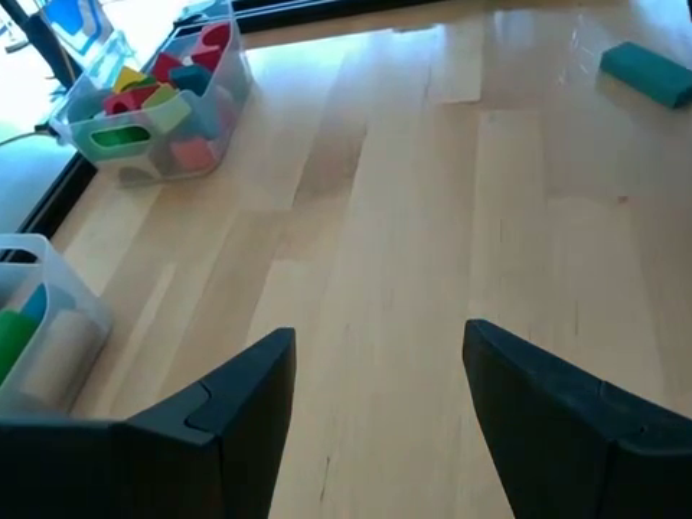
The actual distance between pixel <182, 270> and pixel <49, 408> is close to 13.0 cm.
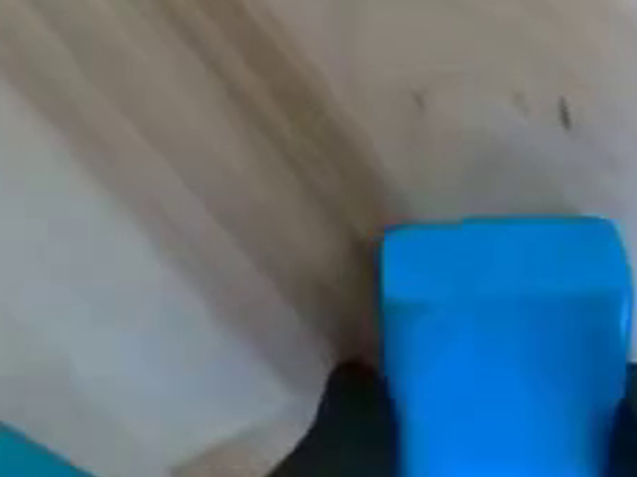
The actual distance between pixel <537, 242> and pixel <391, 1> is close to 2.7 cm.
